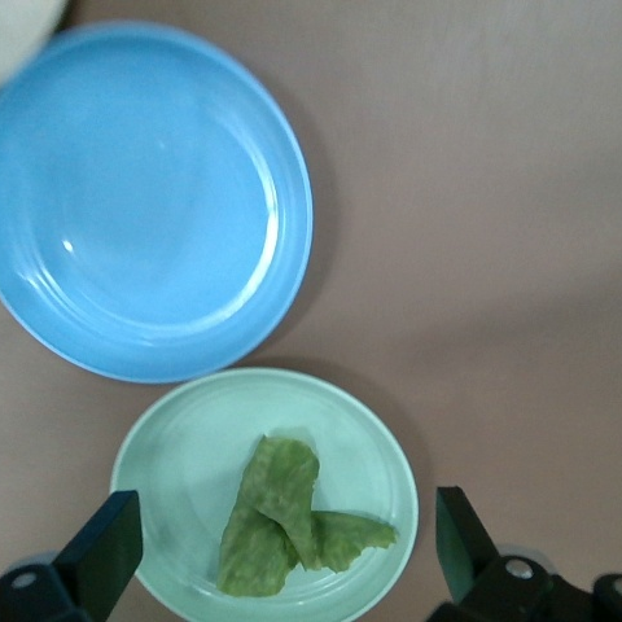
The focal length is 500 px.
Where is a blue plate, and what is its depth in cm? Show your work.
Location: (140, 191)
Endpoints: (14, 77), (269, 332)
Apparent size = √((269 − 14)² + (332 − 77)²) = 361 px
Physical size ≈ 19.0 cm
Distance = focal length × physical size / apparent size = 500 × 19.0 / 361 = 26.3 cm
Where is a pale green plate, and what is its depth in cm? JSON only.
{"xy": [188, 447], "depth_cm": 31.7}
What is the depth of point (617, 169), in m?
0.28
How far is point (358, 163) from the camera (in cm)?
28.6
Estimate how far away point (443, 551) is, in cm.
13.9
